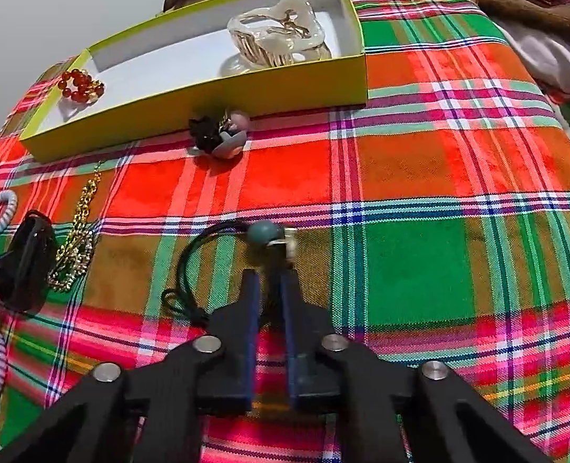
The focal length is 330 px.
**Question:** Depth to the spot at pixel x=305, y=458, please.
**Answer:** 3.7 inches.

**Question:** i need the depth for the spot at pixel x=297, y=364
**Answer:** 3.0 inches.

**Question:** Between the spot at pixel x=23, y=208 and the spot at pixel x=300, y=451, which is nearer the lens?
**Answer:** The spot at pixel x=300, y=451.

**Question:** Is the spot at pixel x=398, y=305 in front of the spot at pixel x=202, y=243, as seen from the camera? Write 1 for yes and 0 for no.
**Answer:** 1

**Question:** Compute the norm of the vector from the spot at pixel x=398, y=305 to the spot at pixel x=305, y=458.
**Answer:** 2.6 inches.

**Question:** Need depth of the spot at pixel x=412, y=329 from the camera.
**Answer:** 4.3 inches.

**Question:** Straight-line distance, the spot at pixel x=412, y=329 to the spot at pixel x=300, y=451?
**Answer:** 2.3 inches.

